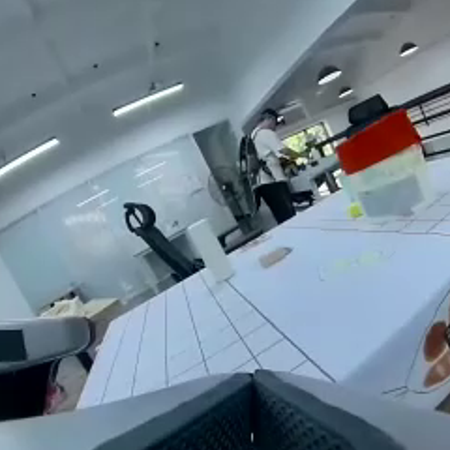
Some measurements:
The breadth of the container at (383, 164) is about 18 cm.
